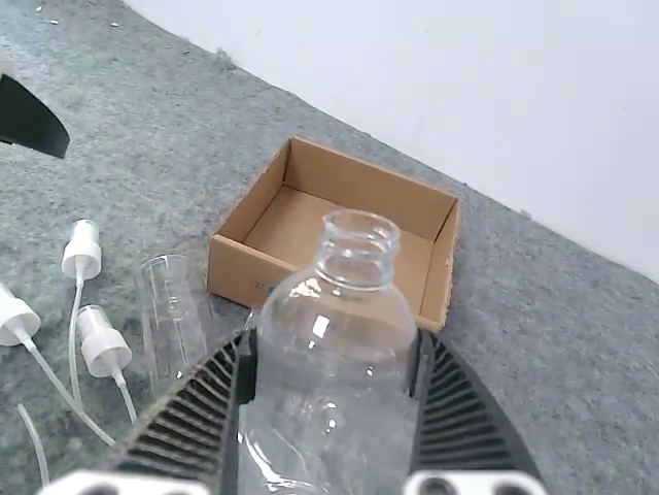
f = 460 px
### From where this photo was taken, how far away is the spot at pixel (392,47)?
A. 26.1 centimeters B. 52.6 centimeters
B

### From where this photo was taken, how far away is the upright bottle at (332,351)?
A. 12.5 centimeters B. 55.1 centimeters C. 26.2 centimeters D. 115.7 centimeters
A

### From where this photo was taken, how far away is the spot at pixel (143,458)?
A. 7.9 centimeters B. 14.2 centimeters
A

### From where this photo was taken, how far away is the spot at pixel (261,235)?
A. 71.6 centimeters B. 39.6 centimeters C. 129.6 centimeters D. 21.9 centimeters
B

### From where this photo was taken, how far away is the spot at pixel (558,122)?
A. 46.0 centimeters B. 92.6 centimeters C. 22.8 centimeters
A

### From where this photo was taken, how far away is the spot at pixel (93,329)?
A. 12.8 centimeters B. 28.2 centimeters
B

